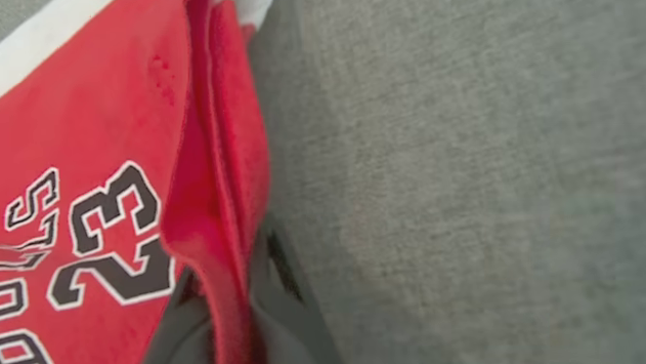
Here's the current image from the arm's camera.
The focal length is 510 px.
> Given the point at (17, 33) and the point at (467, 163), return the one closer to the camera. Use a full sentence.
Comparing the point at (17, 33) with the point at (467, 163), the nearer to the camera is the point at (467, 163).
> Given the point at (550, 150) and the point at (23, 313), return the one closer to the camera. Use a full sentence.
Comparing the point at (550, 150) with the point at (23, 313), the nearer to the camera is the point at (550, 150).
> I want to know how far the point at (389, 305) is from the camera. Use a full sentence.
Seen from the camera, the point at (389, 305) lies at a depth of 10.3 centimetres.
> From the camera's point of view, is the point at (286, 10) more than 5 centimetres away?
yes
